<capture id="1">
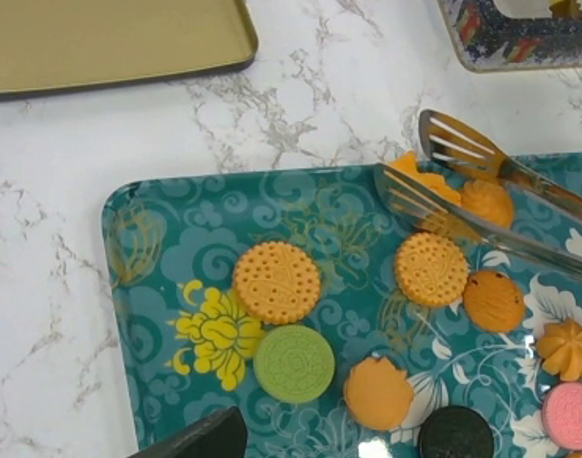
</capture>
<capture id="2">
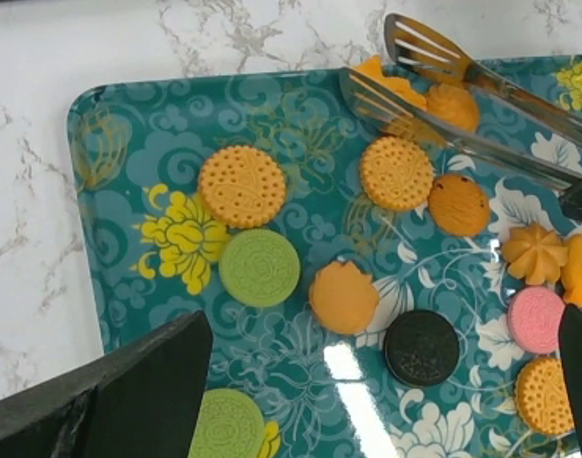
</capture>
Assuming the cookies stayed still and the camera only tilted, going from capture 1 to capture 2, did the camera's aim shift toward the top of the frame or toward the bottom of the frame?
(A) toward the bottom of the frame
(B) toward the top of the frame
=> (A) toward the bottom of the frame
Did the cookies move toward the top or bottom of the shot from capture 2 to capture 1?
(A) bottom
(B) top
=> (A) bottom
